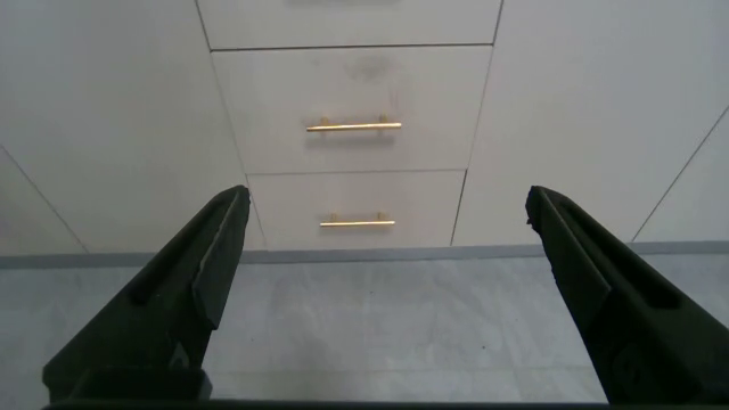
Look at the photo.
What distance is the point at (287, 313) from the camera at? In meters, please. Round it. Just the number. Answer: 0.75
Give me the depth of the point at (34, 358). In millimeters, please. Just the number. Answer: 704
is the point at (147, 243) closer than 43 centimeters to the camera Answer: No
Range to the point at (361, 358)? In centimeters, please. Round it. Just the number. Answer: 69
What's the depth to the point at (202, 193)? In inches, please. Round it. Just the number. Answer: 25
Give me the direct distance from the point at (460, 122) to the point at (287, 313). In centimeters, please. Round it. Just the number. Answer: 49
